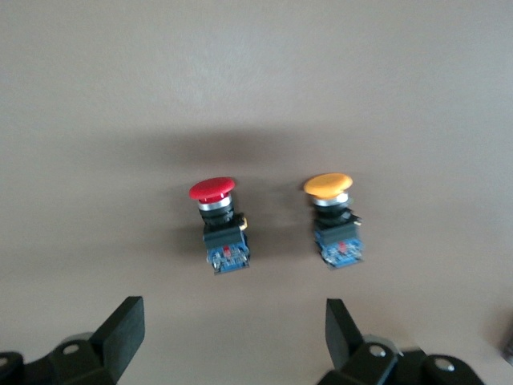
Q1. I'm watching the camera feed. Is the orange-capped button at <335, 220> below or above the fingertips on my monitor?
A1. Above.

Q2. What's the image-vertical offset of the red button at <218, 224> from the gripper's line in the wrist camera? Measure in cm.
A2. Up by 2.1 cm.

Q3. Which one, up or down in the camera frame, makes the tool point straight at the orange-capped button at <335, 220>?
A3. Up.

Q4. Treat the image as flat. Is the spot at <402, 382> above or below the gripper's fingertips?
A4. Below.

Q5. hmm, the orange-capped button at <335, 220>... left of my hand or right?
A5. Right.

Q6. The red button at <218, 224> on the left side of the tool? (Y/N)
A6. Y.

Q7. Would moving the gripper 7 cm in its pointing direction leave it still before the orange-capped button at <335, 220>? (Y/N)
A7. Y.

